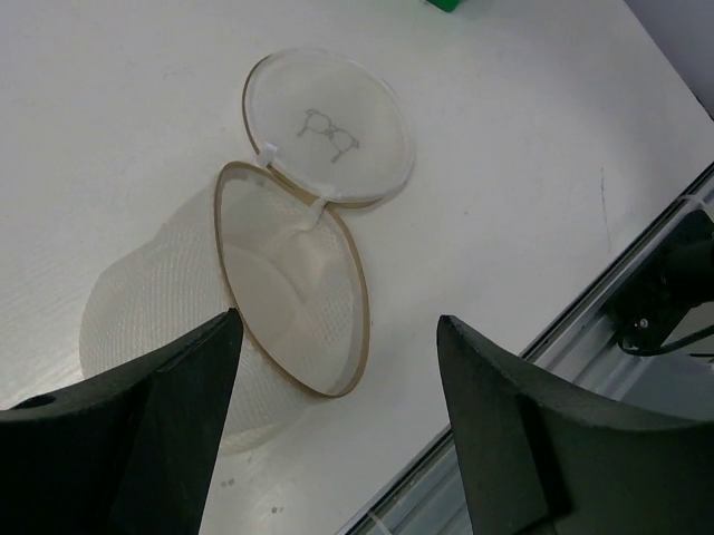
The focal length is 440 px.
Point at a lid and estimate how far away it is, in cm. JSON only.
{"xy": [333, 119], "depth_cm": 40.4}
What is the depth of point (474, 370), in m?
0.105
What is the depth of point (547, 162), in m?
0.470
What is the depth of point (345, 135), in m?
0.404
